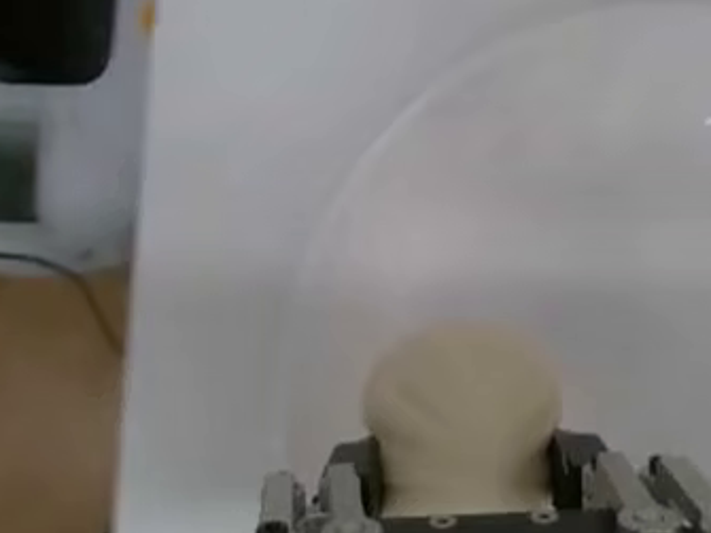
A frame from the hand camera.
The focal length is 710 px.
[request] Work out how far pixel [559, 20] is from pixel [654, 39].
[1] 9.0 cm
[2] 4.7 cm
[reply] [2]
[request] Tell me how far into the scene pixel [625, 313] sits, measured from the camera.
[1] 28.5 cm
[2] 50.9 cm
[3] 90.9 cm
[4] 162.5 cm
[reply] [1]
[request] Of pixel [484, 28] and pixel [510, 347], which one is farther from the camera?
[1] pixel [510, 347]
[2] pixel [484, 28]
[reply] [2]
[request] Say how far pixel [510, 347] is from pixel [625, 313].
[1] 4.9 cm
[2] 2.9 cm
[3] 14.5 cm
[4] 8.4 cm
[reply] [4]
